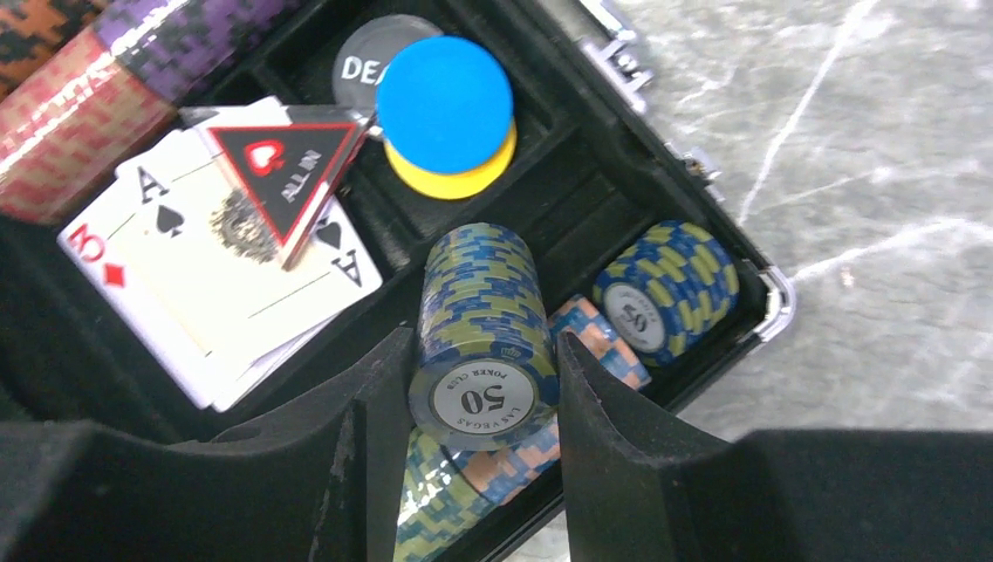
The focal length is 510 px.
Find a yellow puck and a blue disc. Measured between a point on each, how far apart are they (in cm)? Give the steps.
Yellow puck: pixel (443, 186), depth ~ 19.5 cm
Blue disc: pixel (443, 94), depth ~ 18.7 cm
Offset across the image ~ 3.3 cm
Depth offset = 19.5 - 18.7 = 0.8 cm
Total distance = sqrt(offset across the image**2 + depth offset**2) = sqrt(3.3**2 + 0.8**2) = 3.4 cm
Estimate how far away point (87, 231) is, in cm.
19.1
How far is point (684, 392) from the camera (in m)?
0.172
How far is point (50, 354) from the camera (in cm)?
17.7
